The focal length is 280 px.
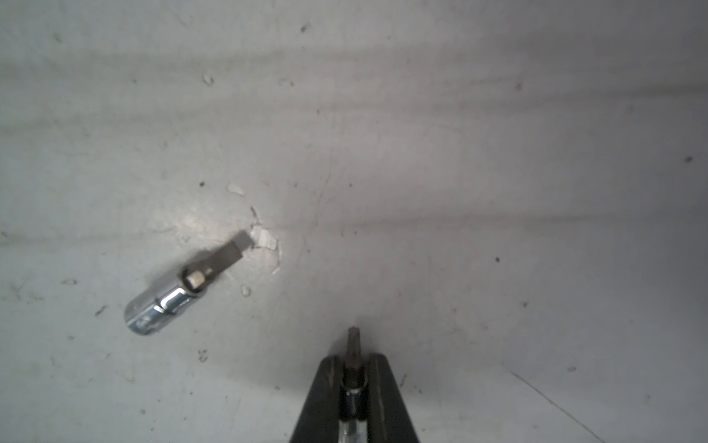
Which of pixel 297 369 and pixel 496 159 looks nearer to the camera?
pixel 496 159

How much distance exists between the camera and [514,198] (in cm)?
7.9

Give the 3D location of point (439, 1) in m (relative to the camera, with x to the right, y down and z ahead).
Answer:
(0.021, -0.050, 0.066)

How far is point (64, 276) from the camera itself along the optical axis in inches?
3.47

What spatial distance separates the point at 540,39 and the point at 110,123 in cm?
11.5

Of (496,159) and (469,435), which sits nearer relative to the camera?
(496,159)

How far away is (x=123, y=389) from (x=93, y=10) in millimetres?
112

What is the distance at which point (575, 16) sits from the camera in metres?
0.07

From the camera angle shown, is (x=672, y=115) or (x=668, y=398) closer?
(x=672, y=115)

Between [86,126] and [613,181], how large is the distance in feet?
0.48

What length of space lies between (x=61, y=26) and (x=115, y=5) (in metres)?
0.01

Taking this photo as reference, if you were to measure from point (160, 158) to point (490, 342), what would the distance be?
11.5cm

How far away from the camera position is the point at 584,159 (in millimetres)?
76

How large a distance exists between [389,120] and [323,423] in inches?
2.85

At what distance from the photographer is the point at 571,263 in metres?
0.09

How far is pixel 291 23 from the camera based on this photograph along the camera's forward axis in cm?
6.7

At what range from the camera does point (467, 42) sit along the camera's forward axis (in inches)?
2.68

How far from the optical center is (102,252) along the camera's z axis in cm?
8.6

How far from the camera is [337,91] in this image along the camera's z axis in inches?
2.83

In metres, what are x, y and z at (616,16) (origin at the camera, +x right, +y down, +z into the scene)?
(0.065, -0.047, 0.066)

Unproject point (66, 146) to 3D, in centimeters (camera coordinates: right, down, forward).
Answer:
(-8.0, -2.0, 7.6)
